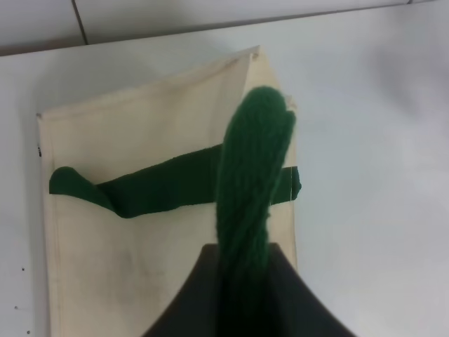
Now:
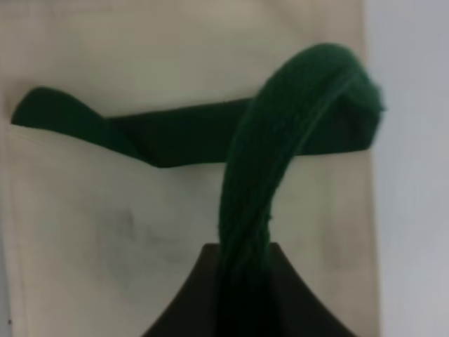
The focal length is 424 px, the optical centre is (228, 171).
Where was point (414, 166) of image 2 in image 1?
[342, 207]
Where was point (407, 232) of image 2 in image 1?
[344, 257]
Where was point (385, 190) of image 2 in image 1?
[323, 225]
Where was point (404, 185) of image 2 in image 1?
[337, 221]
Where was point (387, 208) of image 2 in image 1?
[326, 238]
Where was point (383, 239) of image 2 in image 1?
[326, 262]
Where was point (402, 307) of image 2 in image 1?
[347, 316]
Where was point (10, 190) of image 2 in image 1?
[53, 232]
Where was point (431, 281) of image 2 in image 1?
[367, 295]
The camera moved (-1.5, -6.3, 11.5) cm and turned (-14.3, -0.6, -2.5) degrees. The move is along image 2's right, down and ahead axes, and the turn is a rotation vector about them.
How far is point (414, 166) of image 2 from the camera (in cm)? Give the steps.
In image 1: (342, 207)
Lens distortion: small
With the camera's turn undone = (342, 207) rotated by (14.3, 0.6, 2.5) degrees = (348, 106)
Disparity in x = 348 - 414 = -66 px
Pixels from centre = 348 - 228 = 120 px
Depth = (focal length × move right - pixels from centre × move ahead) / disparity = (424 × (-1.5) - 120 × 11.5) / (-66) = (-636 - 1380) / (-66) = -2016 / (-66) = 30.5 cm
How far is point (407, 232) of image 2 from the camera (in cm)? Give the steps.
In image 1: (344, 257)
Lens distortion: small
With the camera's turn undone = (344, 257) rotated by (14.3, 0.6, 2.5) degrees = (345, 155)
Disparity in y = 155 - 232 = -77 px
Pixels from centre = 155 - 171 = -16 px
Depth = (focal length × move down - pixels from centre × move ahead) / disparity = (424 × (-6.3) - (-16) × 11.5) / (-77) = (-2671.2 - (-184)) / (-77) = -2487.2 / (-77) = 32.3 cm
